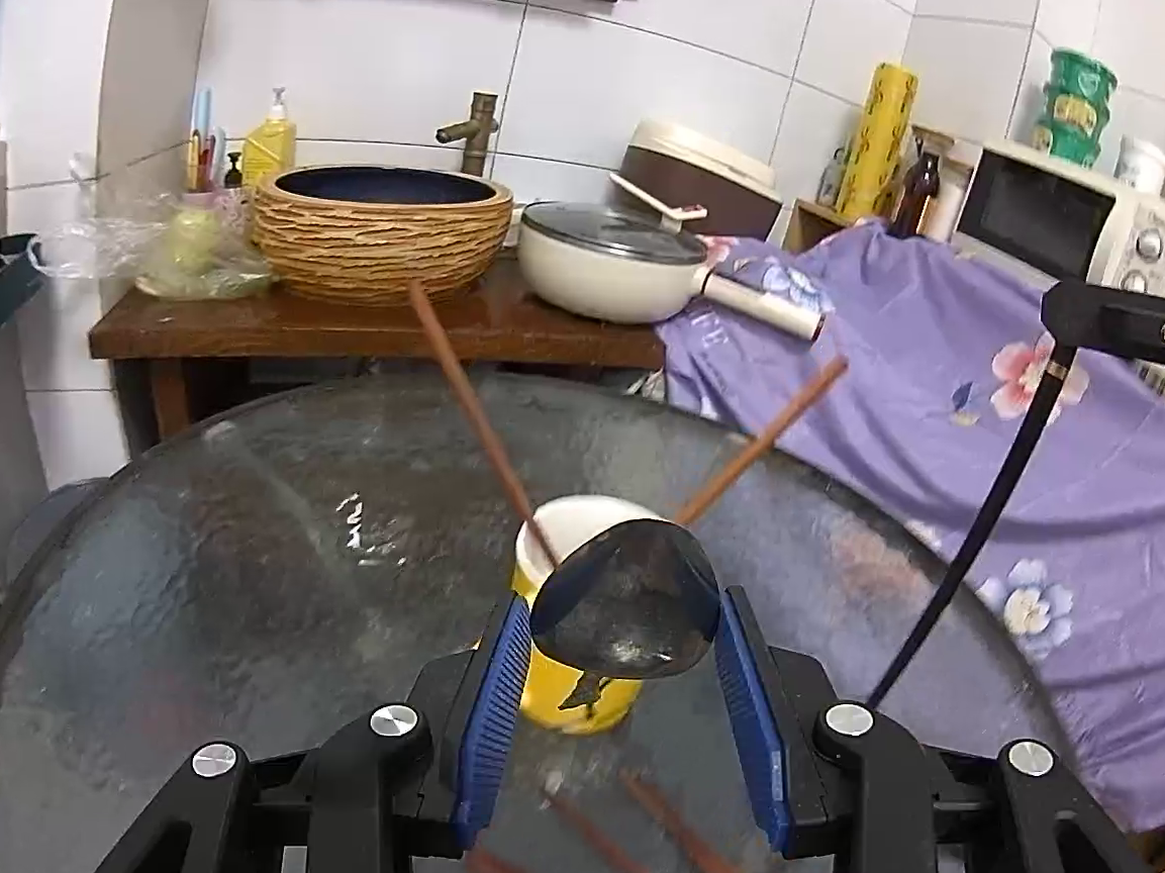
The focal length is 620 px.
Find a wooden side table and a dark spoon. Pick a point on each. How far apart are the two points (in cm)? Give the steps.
Wooden side table: at (244, 330), depth ≈ 64.2 cm
Dark spoon: at (627, 600), depth ≈ 12.8 cm
Offset across the image ≈ 49.5 cm
Depth offset = 64.2 - 12.8 = 51.4 cm
Total distance = sqrt(offset across the image^2 + depth offset^2) = sqrt(49.5^2 + 51.4^2) = 71.4 cm
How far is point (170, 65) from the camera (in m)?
0.635
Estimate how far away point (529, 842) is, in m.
0.255
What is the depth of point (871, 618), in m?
0.455
